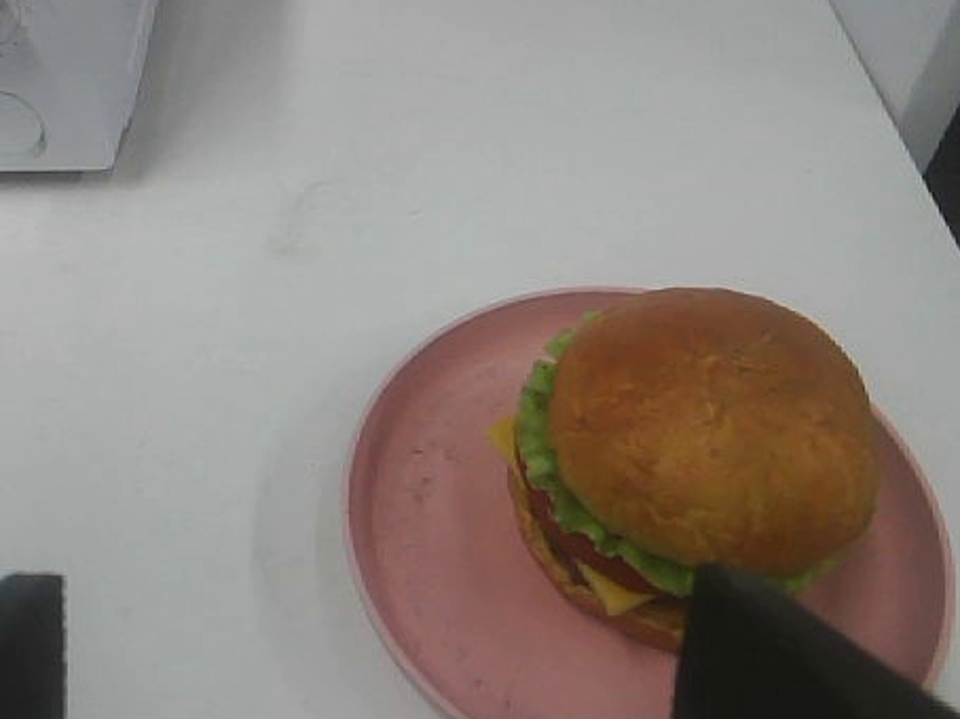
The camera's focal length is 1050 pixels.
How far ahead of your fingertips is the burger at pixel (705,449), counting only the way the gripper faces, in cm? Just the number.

17.6

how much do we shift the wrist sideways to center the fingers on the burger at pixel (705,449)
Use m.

0.100 to the right

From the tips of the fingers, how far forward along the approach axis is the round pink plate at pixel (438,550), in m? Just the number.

0.240

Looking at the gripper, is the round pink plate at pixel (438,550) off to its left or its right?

right

